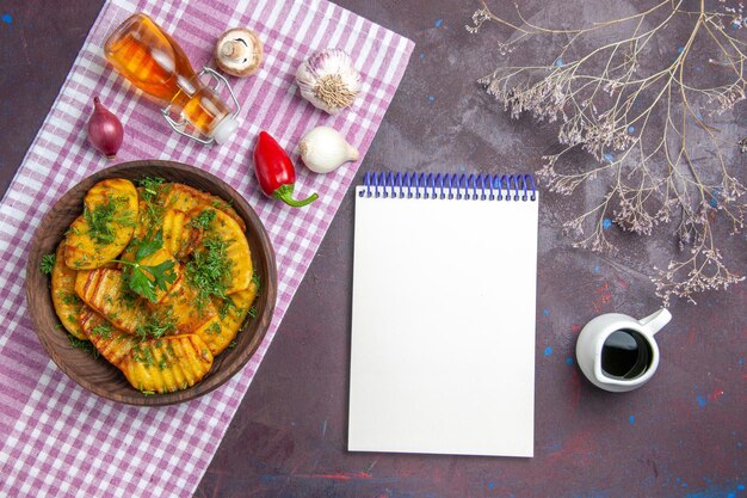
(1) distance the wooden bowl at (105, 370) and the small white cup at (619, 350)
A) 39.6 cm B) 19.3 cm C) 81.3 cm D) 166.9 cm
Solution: A
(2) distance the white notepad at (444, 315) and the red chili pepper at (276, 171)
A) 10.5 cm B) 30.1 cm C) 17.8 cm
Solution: C
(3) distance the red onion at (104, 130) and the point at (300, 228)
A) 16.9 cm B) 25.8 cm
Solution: A
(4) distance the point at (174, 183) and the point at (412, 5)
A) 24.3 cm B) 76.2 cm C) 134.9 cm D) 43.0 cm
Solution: A
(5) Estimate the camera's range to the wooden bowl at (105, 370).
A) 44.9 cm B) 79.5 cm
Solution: B
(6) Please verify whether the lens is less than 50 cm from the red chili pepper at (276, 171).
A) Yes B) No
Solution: B
